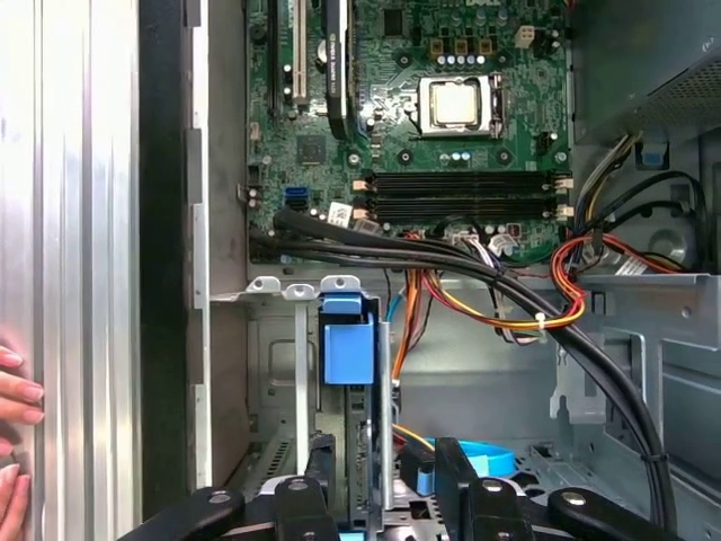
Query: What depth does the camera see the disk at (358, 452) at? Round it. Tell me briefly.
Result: The camera is 8 inches from the disk at (358, 452).
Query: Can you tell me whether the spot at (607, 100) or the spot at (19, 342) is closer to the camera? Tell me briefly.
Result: The spot at (607, 100), I think.
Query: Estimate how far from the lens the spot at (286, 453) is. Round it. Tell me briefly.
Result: The depth is 12 inches.
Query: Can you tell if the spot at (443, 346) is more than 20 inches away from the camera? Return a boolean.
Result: false
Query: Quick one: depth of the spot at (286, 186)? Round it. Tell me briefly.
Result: I'd estimate 13 inches.
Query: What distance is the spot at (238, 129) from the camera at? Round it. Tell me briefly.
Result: Roughly 13 inches from the viewpoint.
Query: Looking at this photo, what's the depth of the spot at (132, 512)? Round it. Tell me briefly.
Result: Depth: 14 inches.
